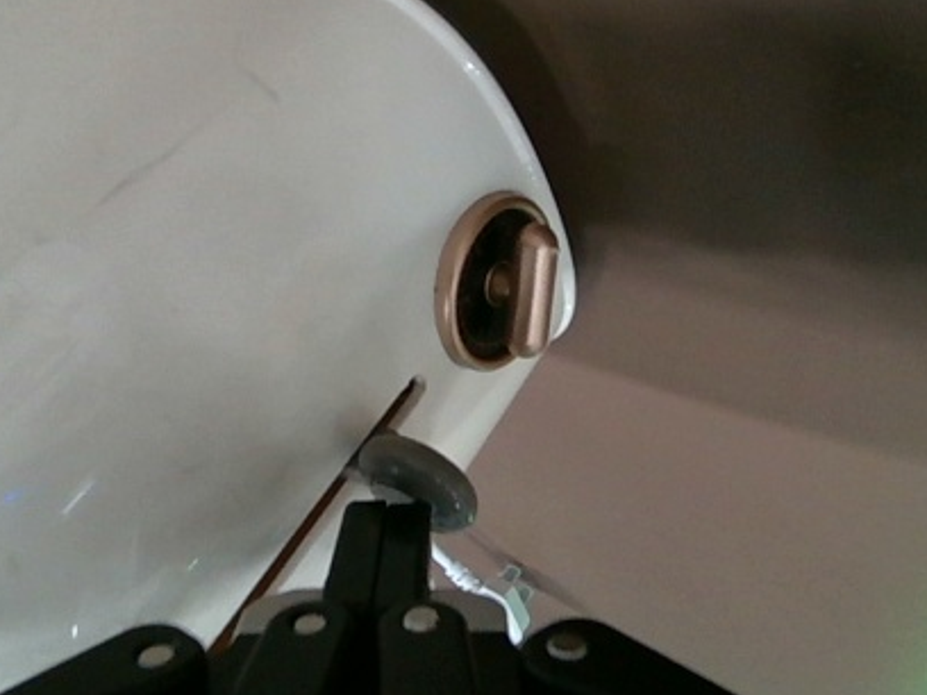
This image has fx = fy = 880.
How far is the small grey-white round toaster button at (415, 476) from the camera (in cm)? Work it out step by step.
Actual span ≈ 2.4 cm
Edges: (368, 443), (473, 518)
Span in pixels = √((473 - 368)² + (518 - 443)²) = 129 px
Depth = focal length · actual span / span in pixels = 880 · 2.4 / 129 = 16.4 cm
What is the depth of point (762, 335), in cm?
22.4
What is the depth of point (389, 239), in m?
0.17
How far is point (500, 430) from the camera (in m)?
0.37
